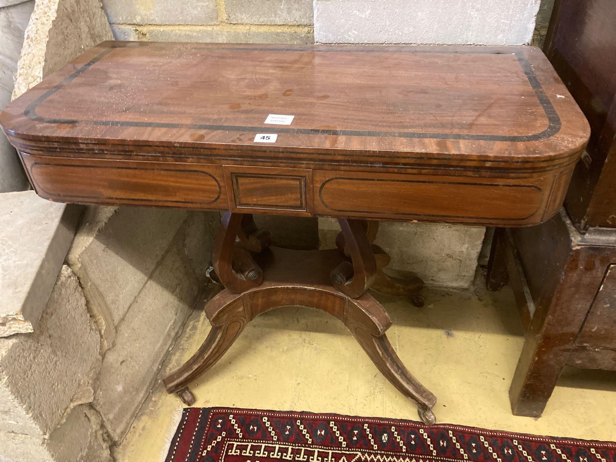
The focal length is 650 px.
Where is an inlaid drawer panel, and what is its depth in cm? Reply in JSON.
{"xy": [433, 197], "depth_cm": 100.4}
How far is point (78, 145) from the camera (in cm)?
103.1
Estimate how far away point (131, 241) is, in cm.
140.0
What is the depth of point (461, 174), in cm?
97.9
